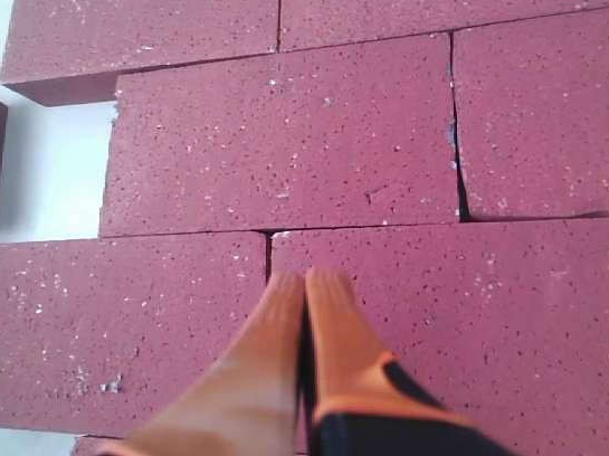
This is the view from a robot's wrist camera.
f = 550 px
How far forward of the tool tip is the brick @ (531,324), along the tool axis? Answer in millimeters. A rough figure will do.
Approximately 132 millimeters.
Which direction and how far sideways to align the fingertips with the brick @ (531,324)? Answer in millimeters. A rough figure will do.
Right 114 millimeters.
